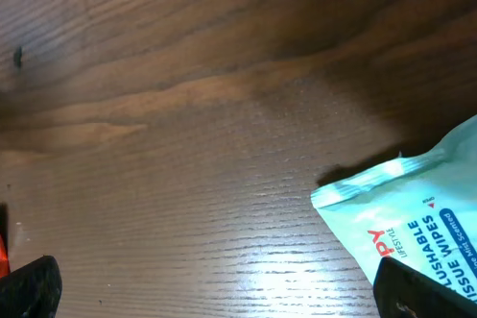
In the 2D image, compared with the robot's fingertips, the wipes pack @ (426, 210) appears higher.
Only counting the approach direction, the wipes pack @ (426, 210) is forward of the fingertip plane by 4 centimeters.
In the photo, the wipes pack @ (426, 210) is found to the right of the gripper.
